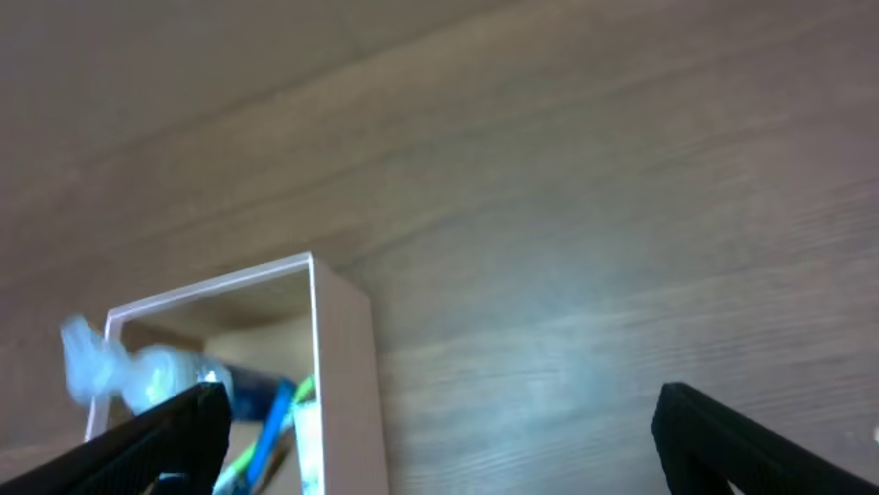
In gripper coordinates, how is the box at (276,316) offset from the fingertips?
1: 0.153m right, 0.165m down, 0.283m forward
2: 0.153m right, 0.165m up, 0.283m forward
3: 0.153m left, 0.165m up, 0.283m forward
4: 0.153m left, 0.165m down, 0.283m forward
4
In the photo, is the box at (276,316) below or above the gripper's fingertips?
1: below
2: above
2
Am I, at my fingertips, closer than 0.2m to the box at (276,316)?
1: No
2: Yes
1
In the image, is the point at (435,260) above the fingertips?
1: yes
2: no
1
